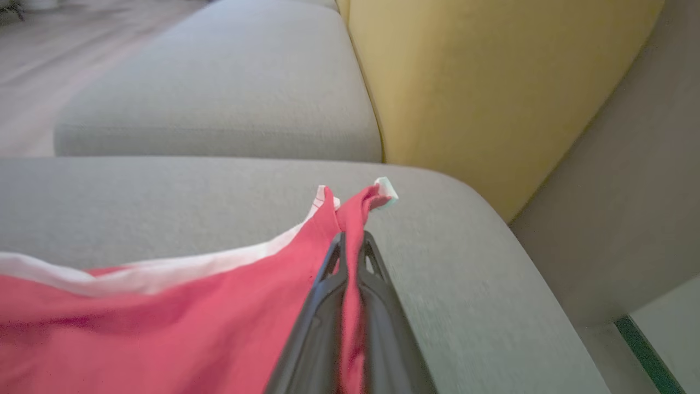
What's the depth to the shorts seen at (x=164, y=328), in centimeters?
Roughly 15.9 centimeters

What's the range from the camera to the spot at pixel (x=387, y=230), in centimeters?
Roughly 26.9 centimeters

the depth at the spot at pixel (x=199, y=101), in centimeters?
Roughly 44.2 centimeters

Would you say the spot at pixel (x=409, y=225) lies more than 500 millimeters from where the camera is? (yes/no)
No

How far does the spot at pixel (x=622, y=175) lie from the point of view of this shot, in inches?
Roughly 15.8 inches

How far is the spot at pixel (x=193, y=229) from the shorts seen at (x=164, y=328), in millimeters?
Roughly 95 millimeters

